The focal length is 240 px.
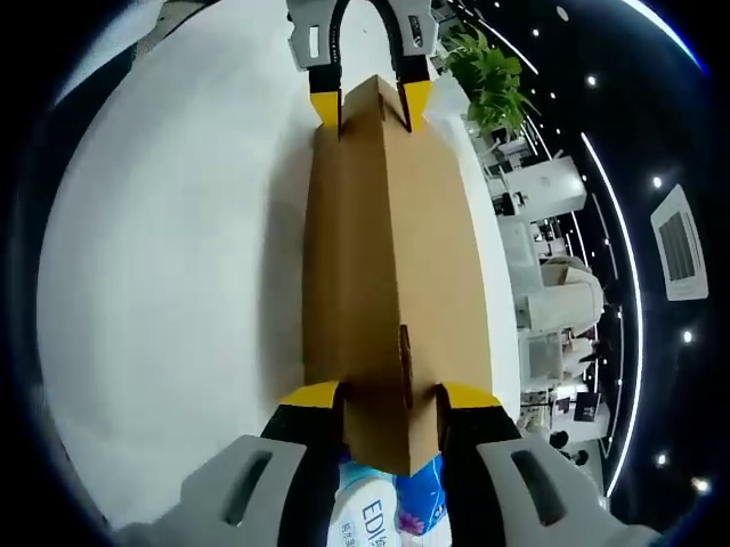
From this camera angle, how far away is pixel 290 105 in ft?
0.64

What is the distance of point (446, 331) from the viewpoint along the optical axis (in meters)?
0.13

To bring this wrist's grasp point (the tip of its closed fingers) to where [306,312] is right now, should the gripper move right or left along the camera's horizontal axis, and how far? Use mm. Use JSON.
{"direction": "left", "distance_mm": 63}

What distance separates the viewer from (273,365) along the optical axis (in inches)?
5.68

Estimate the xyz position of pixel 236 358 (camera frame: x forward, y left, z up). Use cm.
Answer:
(12.5, 9.1, -5.1)

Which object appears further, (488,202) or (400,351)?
(488,202)

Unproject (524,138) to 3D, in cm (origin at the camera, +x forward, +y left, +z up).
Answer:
(494.4, -395.2, 383.4)

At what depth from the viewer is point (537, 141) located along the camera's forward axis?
4731mm

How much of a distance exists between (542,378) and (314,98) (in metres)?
2.15

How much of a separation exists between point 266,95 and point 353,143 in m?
0.13

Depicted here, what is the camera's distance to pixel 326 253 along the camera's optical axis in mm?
148

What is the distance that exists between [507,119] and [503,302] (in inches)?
22.98

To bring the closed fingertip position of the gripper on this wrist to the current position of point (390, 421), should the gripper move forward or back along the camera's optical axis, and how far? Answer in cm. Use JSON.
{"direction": "back", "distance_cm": 3.2}

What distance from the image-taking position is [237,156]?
147 mm

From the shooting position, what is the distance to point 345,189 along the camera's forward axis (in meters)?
0.15

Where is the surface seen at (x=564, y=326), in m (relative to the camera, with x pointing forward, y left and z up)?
(1.479, -1.460, -0.395)

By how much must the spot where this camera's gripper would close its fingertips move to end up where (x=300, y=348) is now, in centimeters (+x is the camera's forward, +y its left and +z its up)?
(3.6, 7.0, 0.3)

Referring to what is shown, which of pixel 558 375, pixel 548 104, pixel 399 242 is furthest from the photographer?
pixel 548 104

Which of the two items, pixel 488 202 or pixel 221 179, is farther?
pixel 488 202

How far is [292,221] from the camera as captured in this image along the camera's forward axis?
0.592 ft

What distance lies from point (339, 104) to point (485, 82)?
612 mm

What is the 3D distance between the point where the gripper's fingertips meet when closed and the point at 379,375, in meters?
0.03

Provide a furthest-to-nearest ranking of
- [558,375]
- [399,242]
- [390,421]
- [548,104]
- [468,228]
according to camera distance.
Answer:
[548,104], [558,375], [468,228], [399,242], [390,421]

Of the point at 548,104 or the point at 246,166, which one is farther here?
the point at 548,104

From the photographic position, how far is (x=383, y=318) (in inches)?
4.28

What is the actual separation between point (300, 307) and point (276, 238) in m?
0.06

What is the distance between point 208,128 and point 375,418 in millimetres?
230
